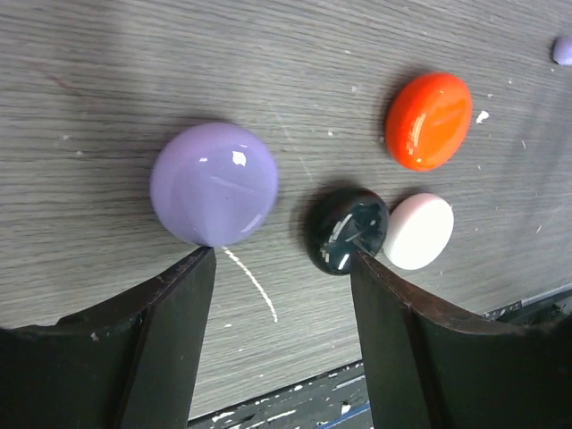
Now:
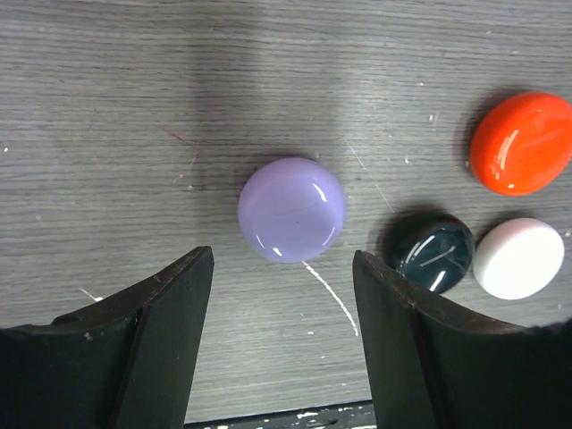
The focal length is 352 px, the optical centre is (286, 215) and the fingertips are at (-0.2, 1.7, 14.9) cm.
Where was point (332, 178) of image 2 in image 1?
[264, 149]
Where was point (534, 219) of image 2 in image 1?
[432, 194]
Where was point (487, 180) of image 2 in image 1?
[401, 156]
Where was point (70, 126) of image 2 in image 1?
out of view
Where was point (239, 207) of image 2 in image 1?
[153, 181]
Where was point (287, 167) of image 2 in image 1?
[215, 134]
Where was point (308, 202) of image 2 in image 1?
[240, 177]
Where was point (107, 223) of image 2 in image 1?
out of view
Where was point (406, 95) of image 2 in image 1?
[332, 61]
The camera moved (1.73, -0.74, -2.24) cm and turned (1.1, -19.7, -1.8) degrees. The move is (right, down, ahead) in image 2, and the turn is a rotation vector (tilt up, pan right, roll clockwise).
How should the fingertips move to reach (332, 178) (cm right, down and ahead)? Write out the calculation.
In image 1: (264, 149)
Lens distortion: small
Without the rotation = (264, 149) rotated by (-1.1, 19.7, 1.8) degrees = (390, 155)
Shift in x = 390 - 332 = 58 px
Pixels from centre = 390 - 286 = 104 px
Depth = (focal length * move right - pixels from centre * move ahead) / shift = (352 * 1.73 - 104 * (-2.24)) / 58 = (608.96 - (-232.96)) / 58 = 841.92 / 58 = 14.5 cm
Right of the camera = (x - centre x) * depth / focal length = (332 - 286) * 14.5 / 352 = 1.9 cm
Down from the camera = (y - centre y) * depth / focal length = (178 - 215) * 14.5 / 352 = -1.5 cm
Offset = (right, down, depth) - fingertips = (1.9, -1.5, 14.5) - (-0.2, 1.7, 14.9) = (2.1, -3.2, -0.4) cm
If I closed now, would that point be between the fingertips? no
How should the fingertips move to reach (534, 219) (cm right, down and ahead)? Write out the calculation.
In image 1: (432, 194)
Lens distortion: small
Without the rotation = (432, 194) rotated by (-1.1, 19.7, 1.8) degrees = (606, 204)
Shift in x = 606 - 534 = 72 px
Pixels from centre = 606 - 286 = 320 px
Depth = (focal length * move right - pixels from centre * move ahead) / shift = (352 * 1.73 - 320 * (-2.24)) / 72 = (608.96 - (-716.8)) / 72 = 1325.76 / 72 = 18.4 cm
Right of the camera: about 13.2 cm
Down from the camera: about 0.2 cm
Offset = (right, down, depth) - fingertips = (13.2, 0.2, 18.4) - (-0.2, 1.7, 14.9) = (13.4, -1.5, 3.5) cm
If I closed now, would that point be between the fingertips? no
